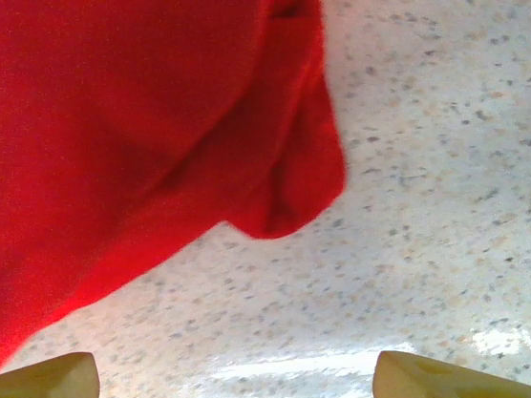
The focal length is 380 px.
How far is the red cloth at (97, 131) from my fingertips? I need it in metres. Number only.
0.116
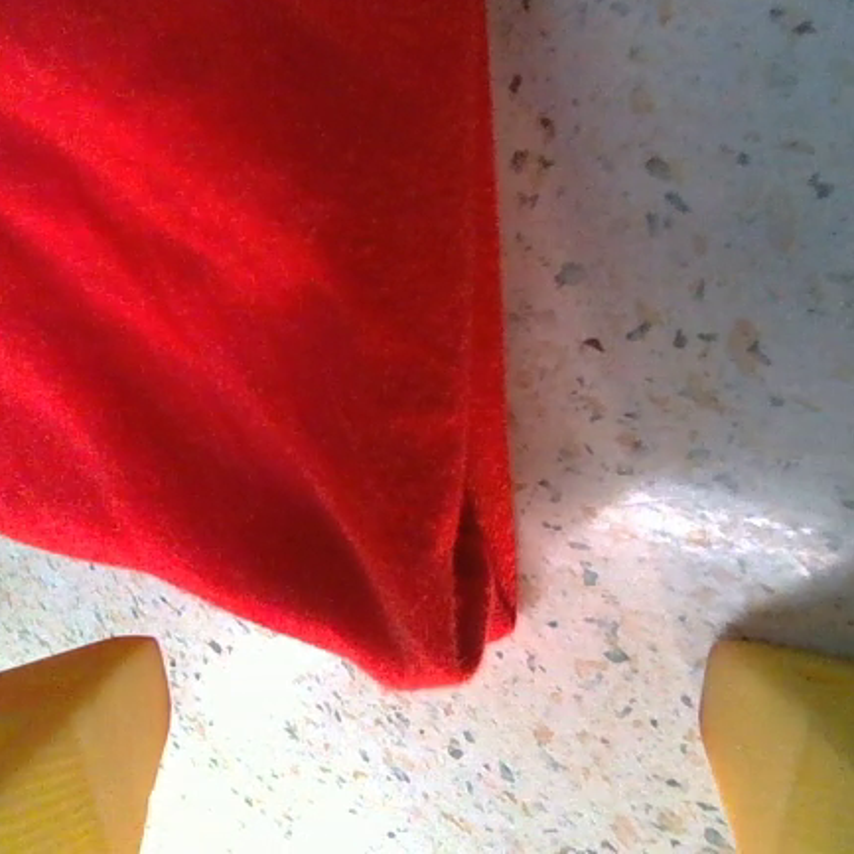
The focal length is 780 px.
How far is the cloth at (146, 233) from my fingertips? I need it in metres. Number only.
0.062
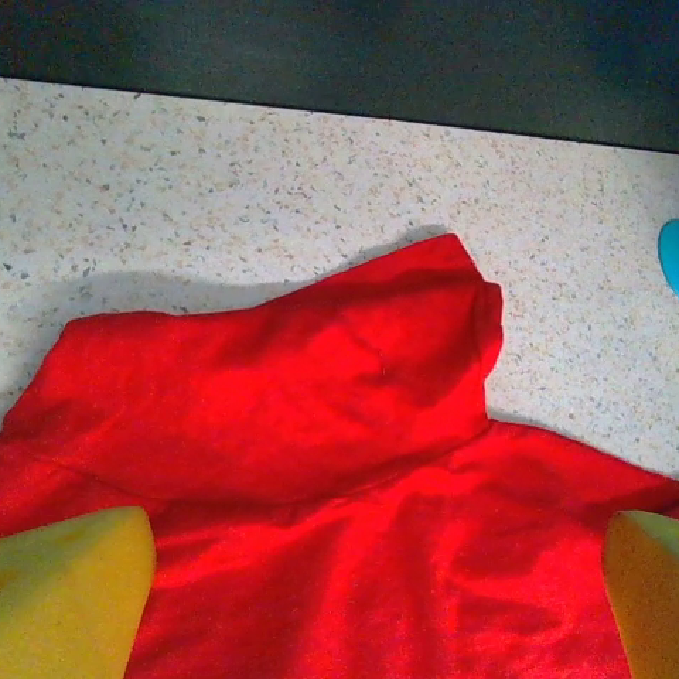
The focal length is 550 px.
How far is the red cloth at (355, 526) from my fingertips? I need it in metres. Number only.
0.146
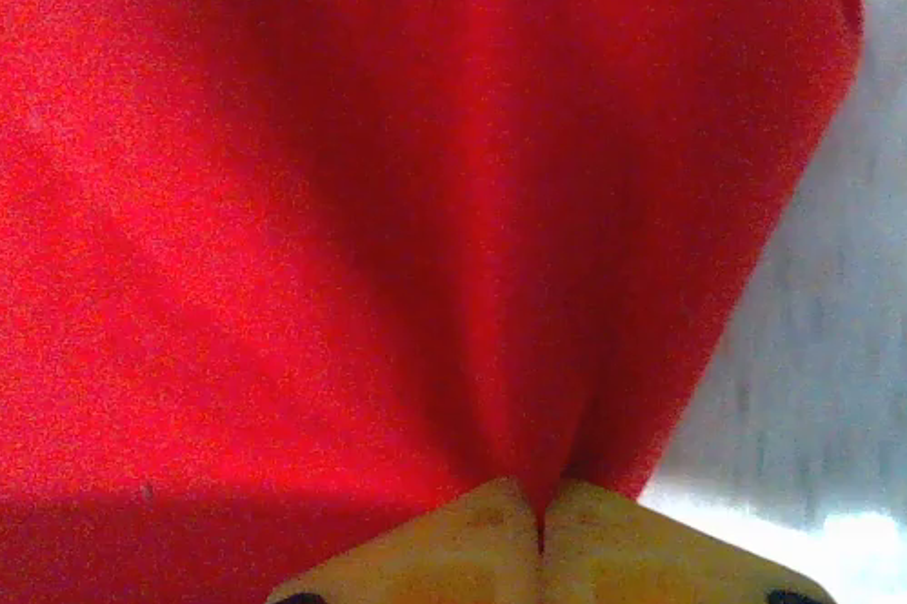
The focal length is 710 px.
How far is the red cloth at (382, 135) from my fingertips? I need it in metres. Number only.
0.056
